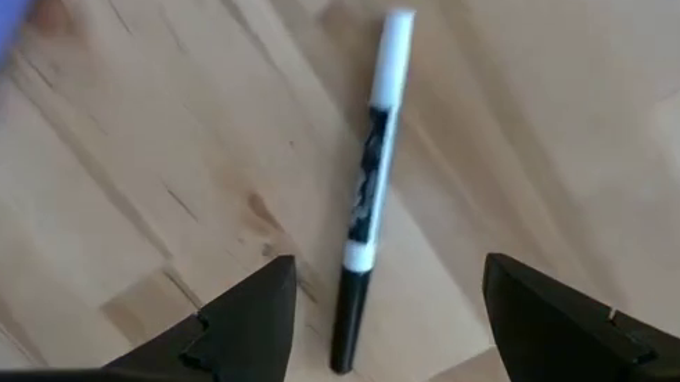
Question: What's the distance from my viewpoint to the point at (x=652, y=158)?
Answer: approx. 153 mm

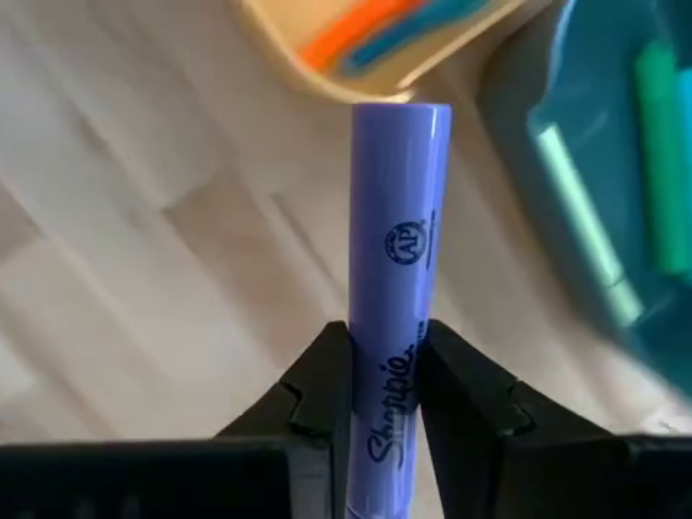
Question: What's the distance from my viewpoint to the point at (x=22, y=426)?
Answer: approx. 207 mm

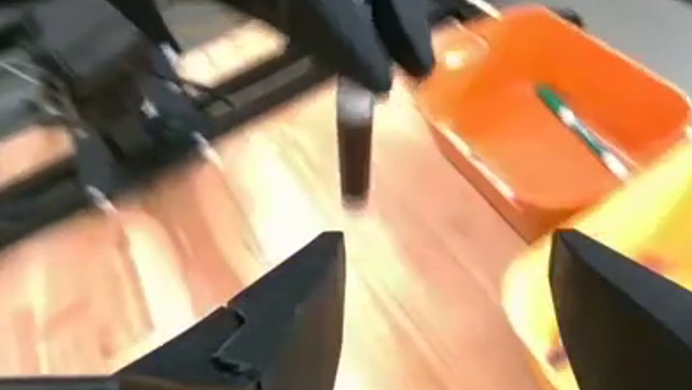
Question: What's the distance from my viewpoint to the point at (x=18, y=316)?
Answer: approx. 510 mm

